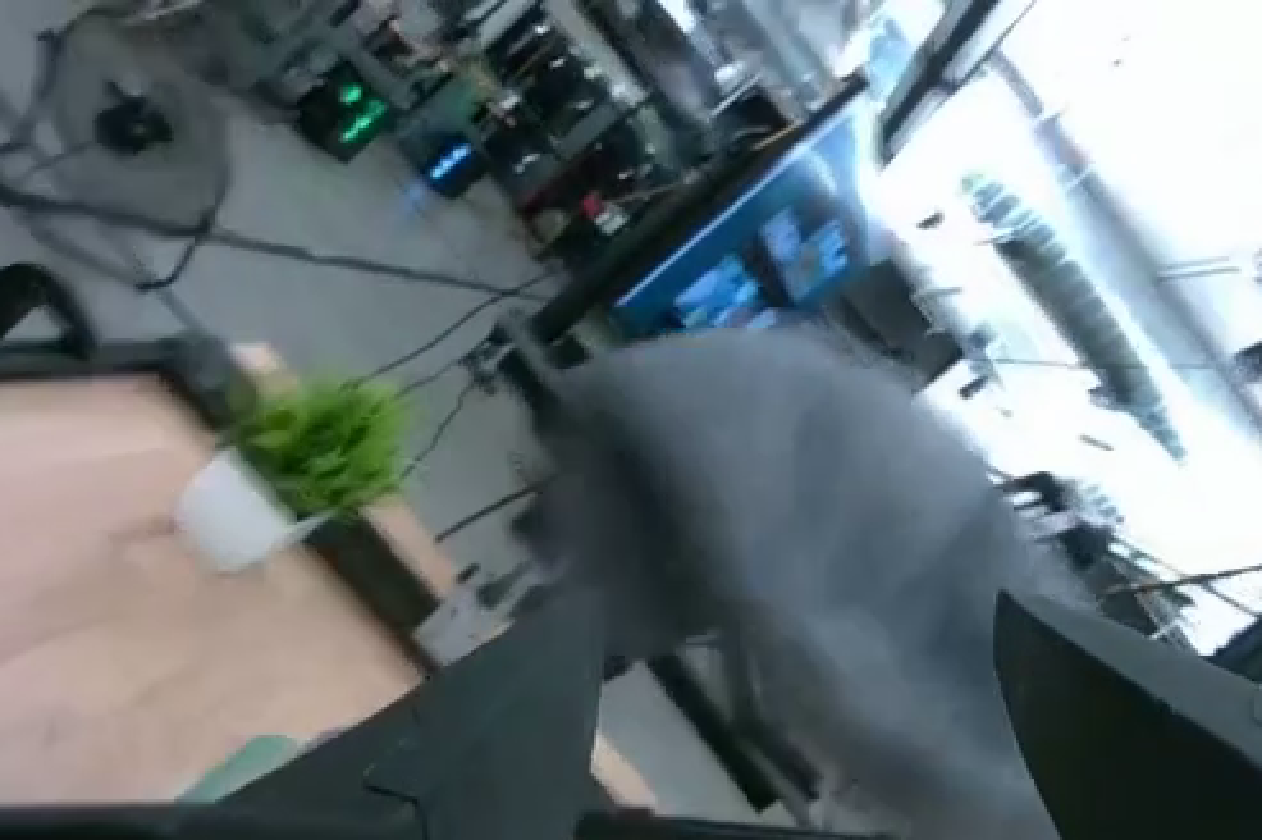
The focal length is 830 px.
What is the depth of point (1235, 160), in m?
3.242
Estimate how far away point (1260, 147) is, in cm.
311.1
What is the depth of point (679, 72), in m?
4.260
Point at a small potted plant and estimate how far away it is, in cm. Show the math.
Position in the image: (305, 469)
Endpoints: (178, 519), (400, 408)
Span in pixels = sqrt((400 - 178)^2 + (519 - 408)^2) = 248 px
True span: about 15.9 cm
Distance from the camera = focal length * true span / span in pixels = 830 * 15.9 / 248 = 53.2 cm
